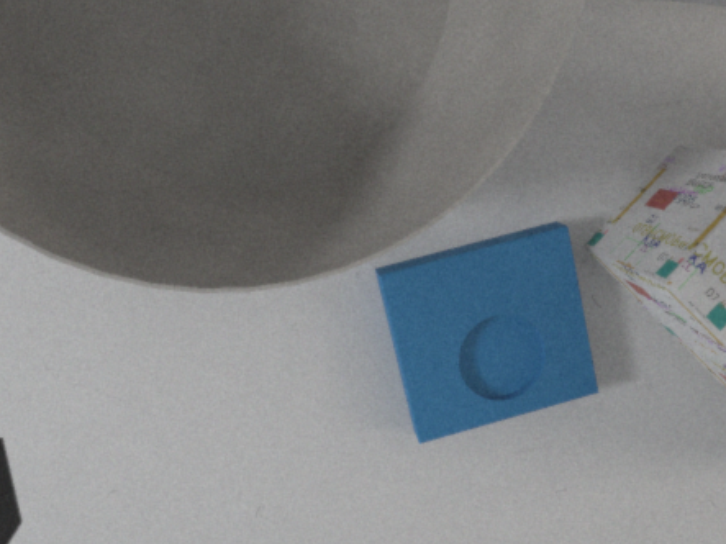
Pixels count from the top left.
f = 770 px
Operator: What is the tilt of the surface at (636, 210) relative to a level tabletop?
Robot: about 90°
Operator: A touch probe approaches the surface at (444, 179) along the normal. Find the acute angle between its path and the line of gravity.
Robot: about 83°
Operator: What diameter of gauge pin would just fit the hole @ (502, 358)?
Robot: about 3.1 centimetres
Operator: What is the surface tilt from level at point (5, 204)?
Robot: about 86°
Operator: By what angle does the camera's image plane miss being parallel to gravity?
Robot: about 76°
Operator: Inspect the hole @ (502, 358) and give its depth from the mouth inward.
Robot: about 0.4 centimetres
